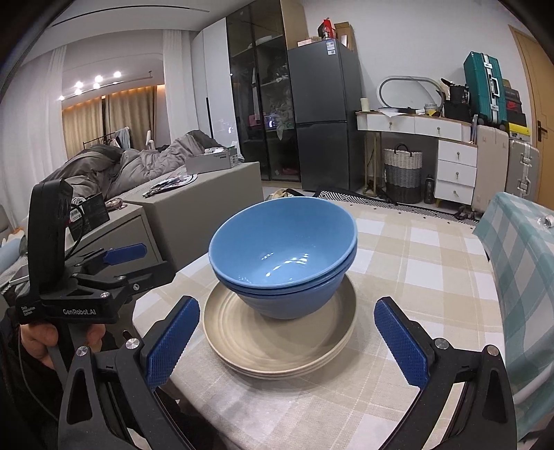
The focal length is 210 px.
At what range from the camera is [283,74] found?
1.63 metres

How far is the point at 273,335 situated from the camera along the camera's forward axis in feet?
0.78

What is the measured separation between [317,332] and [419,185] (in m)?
1.74

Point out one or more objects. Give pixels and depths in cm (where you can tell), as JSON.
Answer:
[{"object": "checked table", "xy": [416, 263], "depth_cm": 34.1}, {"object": "teal checked cloth", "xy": [519, 260]}]

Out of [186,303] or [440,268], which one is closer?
[186,303]

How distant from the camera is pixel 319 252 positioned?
0.28m

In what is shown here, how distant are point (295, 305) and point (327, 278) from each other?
0.04 m

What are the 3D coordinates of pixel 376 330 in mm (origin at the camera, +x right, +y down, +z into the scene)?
(114, 116, 236)

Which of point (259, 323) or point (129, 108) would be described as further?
point (129, 108)

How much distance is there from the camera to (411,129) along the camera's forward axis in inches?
48.64

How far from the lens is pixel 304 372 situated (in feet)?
0.57

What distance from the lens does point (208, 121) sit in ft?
7.64

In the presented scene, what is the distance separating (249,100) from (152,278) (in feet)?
7.87

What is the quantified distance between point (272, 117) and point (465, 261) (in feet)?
7.01

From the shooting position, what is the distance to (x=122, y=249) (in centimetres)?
19.7

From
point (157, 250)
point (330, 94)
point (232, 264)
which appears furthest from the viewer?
point (330, 94)

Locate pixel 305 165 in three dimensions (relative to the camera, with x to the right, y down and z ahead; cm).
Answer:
(17.7, -69.4, 191.0)

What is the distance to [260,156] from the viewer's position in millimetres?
2242
